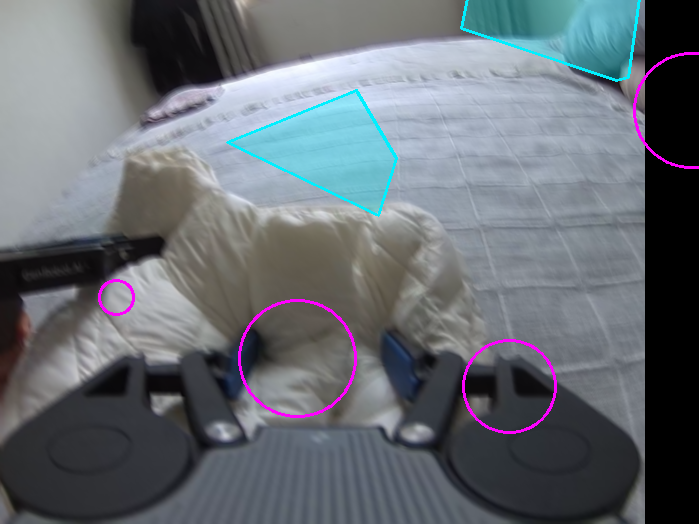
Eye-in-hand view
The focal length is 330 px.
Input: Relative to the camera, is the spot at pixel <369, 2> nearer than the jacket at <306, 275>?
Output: no
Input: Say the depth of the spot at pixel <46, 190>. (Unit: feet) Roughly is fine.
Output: Roughly 4 ft.
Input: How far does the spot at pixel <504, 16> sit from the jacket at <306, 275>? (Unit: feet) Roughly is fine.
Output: My estimate is 8 ft.
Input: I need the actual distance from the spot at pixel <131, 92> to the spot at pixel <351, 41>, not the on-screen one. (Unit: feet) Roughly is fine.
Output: Somewhere around 5 ft.
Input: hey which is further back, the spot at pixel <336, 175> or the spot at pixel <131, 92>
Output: My answer is the spot at pixel <131, 92>.
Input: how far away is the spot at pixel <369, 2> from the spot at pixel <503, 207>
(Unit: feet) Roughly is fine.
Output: 7 ft
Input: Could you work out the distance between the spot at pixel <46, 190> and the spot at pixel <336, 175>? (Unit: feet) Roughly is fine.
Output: It's about 5 ft.
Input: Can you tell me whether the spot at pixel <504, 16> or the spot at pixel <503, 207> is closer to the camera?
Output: The closer one is the spot at pixel <503, 207>.
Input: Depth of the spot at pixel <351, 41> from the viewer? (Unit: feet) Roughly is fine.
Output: About 6 ft.
